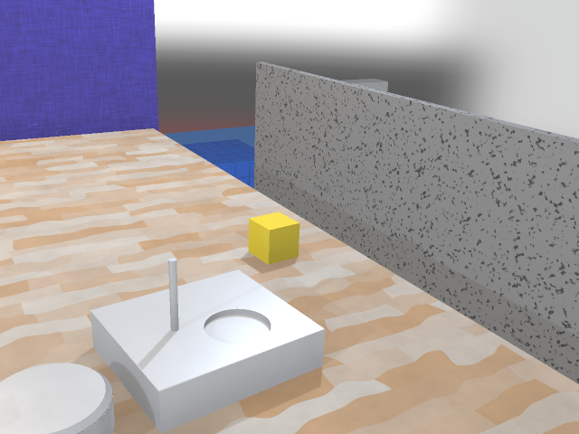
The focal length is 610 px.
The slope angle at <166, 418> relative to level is 90°.
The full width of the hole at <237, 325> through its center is 5.5 cm.
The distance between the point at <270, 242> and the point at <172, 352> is 24.5 cm.
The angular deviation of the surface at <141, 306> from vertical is 90°.
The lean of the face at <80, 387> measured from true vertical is 90°.
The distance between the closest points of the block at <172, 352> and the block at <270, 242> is 9.2 cm.
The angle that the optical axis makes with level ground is 21°.
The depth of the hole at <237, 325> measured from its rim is 0.5 cm.
